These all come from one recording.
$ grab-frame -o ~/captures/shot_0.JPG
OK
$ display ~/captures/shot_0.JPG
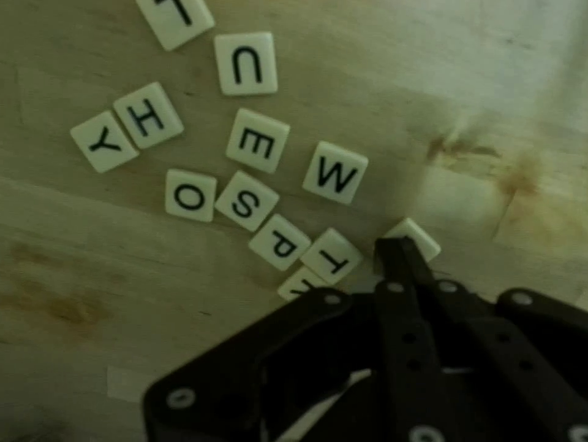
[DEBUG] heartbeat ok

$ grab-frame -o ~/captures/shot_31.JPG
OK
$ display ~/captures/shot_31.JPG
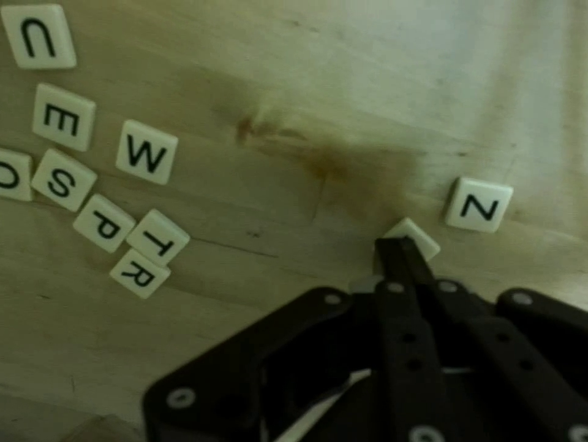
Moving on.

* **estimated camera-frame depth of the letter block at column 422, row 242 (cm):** 17.0
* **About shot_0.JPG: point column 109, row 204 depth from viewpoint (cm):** 18.4
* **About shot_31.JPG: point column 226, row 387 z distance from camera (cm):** 8.9
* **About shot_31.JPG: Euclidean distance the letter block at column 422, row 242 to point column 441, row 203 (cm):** 1.7
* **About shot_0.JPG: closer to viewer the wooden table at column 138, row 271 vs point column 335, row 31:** point column 335, row 31
